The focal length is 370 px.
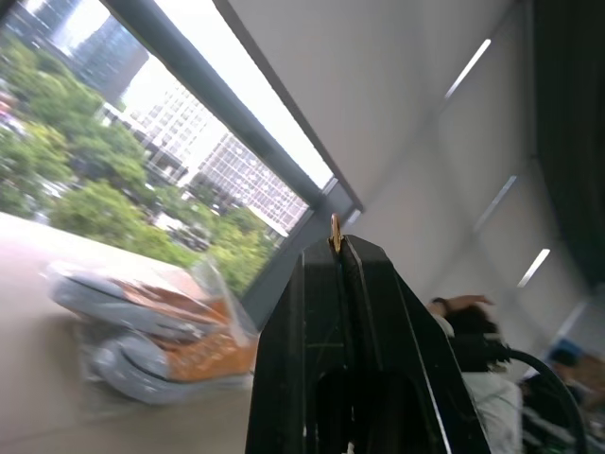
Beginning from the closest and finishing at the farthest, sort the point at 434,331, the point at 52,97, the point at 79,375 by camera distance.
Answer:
1. the point at 434,331
2. the point at 79,375
3. the point at 52,97

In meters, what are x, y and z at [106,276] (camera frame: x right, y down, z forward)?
(-0.225, 0.055, 0.419)

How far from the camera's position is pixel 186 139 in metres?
1.072

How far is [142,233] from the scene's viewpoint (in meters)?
1.093

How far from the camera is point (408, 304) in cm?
6.7

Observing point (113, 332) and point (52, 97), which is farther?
point (52, 97)

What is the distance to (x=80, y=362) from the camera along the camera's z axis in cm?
37.5

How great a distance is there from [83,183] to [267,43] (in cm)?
59.0

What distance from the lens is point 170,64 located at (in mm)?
852

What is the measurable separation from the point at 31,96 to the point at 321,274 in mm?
1035

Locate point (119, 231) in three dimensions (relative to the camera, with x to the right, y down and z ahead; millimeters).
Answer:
(-530, 8, 1059)

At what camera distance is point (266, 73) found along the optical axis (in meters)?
0.898

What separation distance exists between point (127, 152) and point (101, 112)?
118mm

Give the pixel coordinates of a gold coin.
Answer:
(334, 233)

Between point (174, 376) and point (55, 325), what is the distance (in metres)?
0.140

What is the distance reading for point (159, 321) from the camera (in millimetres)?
436

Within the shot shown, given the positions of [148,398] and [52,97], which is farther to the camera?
[52,97]

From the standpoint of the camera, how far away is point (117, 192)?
101.6cm
